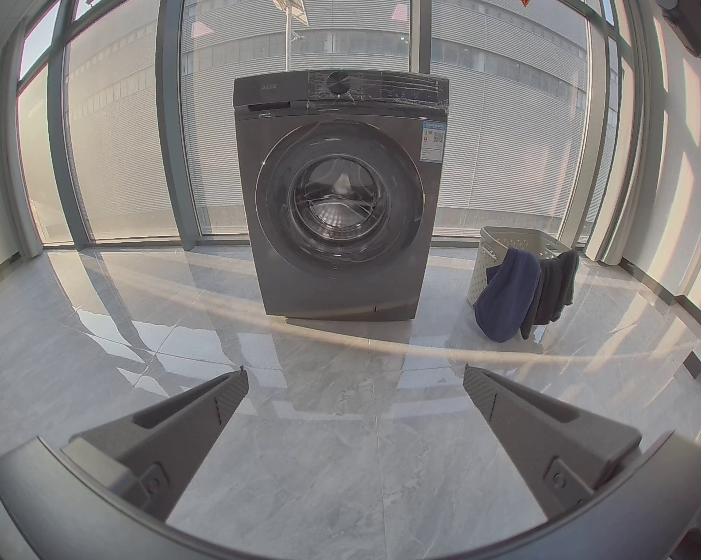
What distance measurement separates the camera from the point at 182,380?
627 millimetres

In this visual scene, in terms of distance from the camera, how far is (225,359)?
2.372 feet

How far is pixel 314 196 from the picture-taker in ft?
2.087

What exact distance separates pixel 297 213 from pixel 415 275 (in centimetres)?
43.8

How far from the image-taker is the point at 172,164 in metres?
1.083

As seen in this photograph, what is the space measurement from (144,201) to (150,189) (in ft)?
0.413

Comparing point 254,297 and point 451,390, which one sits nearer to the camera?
point 451,390

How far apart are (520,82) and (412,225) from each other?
1440mm

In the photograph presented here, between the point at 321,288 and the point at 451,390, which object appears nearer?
the point at 451,390

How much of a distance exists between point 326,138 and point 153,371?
94.8cm

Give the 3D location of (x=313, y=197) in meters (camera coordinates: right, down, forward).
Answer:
(-0.106, -0.238, 0.636)

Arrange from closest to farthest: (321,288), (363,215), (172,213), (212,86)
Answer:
(363,215), (321,288), (212,86), (172,213)

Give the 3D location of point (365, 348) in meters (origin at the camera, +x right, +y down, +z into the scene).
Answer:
(0.051, 0.243, 0.798)

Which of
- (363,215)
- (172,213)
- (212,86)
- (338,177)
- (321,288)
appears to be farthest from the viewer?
(172,213)

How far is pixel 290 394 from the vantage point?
0.642 metres

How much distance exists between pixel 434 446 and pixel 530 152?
1806mm

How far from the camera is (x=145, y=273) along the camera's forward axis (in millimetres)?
1136

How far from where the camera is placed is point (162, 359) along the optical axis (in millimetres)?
681

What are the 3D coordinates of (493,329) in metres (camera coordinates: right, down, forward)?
(0.533, 0.197, 0.780)

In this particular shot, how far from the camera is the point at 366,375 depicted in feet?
2.311

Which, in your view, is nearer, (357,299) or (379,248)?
(379,248)

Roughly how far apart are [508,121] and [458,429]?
66.72 inches

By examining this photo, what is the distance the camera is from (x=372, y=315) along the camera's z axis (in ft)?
2.893
